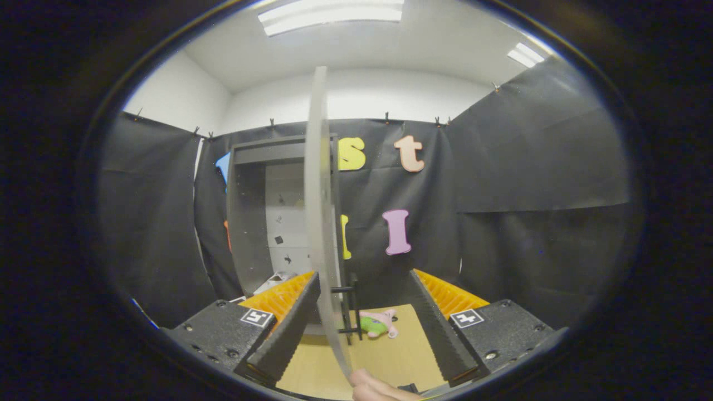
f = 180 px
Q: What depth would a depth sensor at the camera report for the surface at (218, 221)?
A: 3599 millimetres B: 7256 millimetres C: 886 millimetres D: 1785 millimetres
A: C
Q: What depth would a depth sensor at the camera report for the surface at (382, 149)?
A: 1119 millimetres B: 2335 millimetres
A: A
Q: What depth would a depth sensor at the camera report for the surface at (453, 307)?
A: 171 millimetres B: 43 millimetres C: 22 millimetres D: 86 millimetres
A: D
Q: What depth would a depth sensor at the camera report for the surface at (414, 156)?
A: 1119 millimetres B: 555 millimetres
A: A
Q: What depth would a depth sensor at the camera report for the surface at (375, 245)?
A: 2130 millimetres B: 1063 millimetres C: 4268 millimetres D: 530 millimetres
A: B
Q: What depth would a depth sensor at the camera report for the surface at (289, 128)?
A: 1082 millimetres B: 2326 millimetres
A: A
